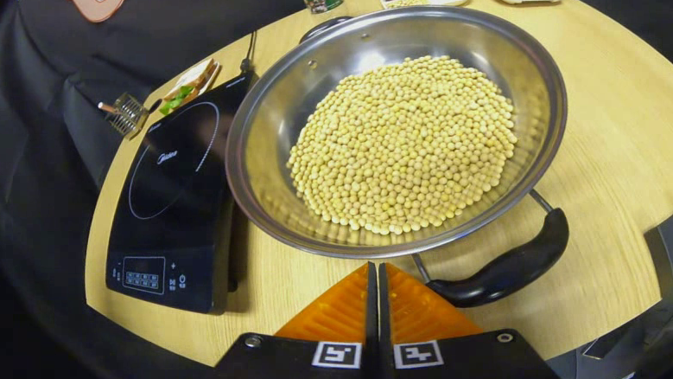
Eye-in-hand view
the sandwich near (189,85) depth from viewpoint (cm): 45
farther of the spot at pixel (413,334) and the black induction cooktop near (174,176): black induction cooktop near (174,176)
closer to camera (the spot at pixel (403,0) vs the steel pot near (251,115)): steel pot near (251,115)
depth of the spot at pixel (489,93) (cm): 19
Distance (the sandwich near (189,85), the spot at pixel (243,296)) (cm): 46
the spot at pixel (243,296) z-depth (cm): 22
